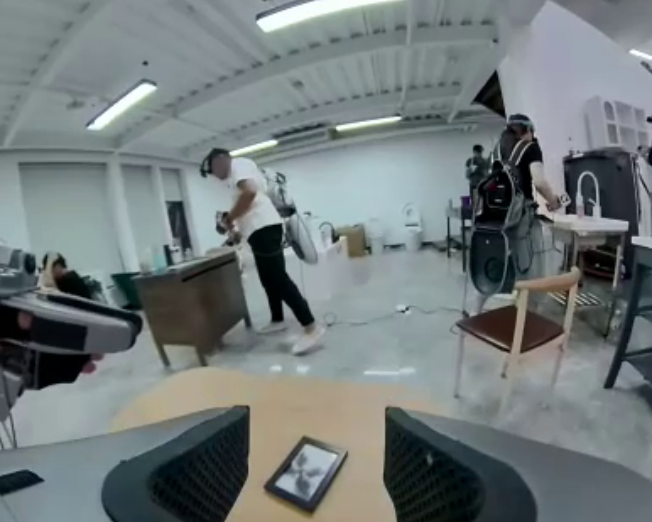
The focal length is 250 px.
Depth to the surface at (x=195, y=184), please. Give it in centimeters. approximately 544.0 centimeters
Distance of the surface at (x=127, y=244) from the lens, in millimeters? approximately 3695 millimeters
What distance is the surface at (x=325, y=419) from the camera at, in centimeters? approximately 56.8 centimeters
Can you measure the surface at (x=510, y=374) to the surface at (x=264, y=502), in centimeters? approximately 91.0 centimeters
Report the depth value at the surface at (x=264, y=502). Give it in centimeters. approximately 34.8 centimeters
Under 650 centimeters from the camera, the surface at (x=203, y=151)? yes
